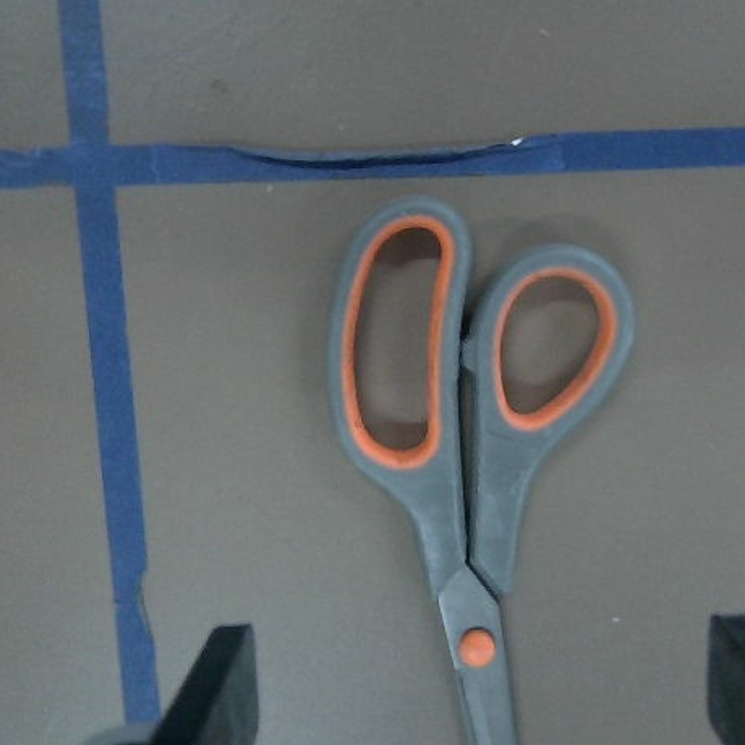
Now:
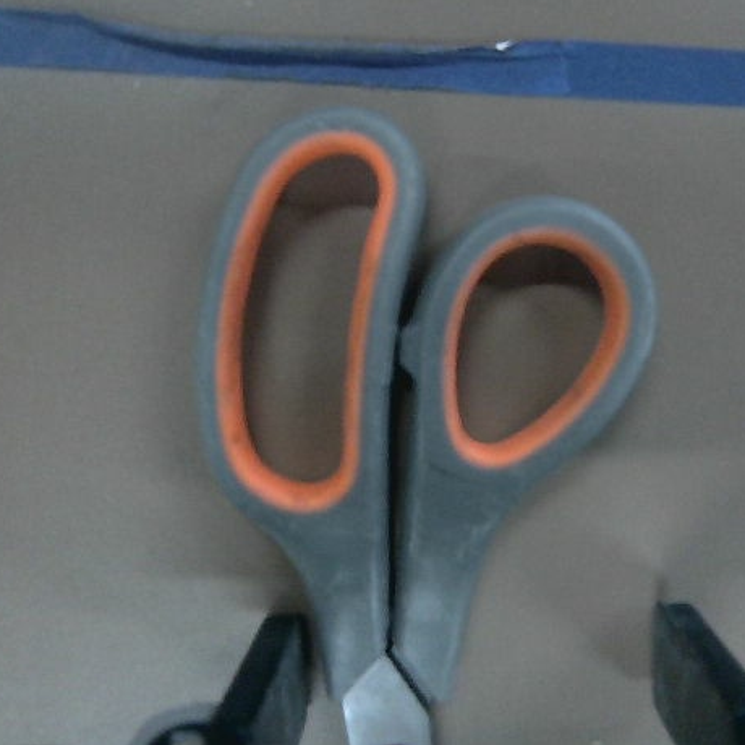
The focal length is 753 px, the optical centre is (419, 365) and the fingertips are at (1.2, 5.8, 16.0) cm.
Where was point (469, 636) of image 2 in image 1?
[522, 548]
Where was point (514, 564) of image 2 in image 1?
[551, 496]
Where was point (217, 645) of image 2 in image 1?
[347, 568]
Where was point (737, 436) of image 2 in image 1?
[698, 397]
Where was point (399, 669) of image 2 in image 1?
[475, 573]
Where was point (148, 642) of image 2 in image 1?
[298, 569]
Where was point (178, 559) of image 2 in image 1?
[317, 509]
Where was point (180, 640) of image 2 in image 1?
[321, 566]
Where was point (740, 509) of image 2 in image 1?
[706, 447]
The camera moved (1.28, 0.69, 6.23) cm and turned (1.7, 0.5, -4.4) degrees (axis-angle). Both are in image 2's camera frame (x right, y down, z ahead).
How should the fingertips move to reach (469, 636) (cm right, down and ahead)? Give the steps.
Same point in image 1: (522, 548)
Lens distortion: small
Without the rotation = (522, 548) rotated by (-1.7, -0.5, 4.4) degrees = (501, 579)
Disparity in y = 579 - 636 = -57 px
Pixels from centre = 579 - 365 = 214 px
Depth = (focal length * move down - pixels from centre * move ahead) / disparity = (753 * 0.69 - 214 * 6.23) / (-57) = (519.57 - 1333.22) / (-57) = -813.65 / (-57) = 14.3 cm
Right of the camera = (x - centre x) * depth / focal length = (469 - 419) * 14.3 / 753 = 0.9 cm
Down from the camera = (y - centre y) * depth / focal length = (636 - 365) * 14.3 / 753 = 5.1 cm
Offset = (right, down, depth) - fingertips = (0.9, 5.1, 14.3) - (1.2, 5.8, 16.0) = (-0.3, -0.7, -1.7) cm
Would closing now pinch that exact spot? yes
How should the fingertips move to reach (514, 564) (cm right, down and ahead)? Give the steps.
Same point in image 1: (551, 496)
Lens distortion: small
Without the rotation = (551, 496) rotated by (-1.7, -0.5, 4.4) degrees = (534, 528)
Disparity in y = 528 - 564 = -36 px
Pixels from centre = 528 - 365 = 163 px
Depth = (focal length * move down - pixels from centre * move ahead) / disparity = (753 * 0.69 - 163 * 6.23) / (-36) = (519.57 - 1015.49) / (-36) = -495.92 / (-36) = 13.8 cm
Right of the camera = (x - centre x) * depth / focal length = (514 - 419) * 13.8 / 753 = 1.7 cm
Down from the camera = (y - centre y) * depth / focal length = (564 - 365) * 13.8 / 753 = 3.6 cm
Offset = (right, down, depth) - fingertips = (1.7, 3.6, 13.8) - (1.2, 5.8, 16.0) = (0.5, -2.2, -2.2) cm
Would closing now pinch that exact spot? no
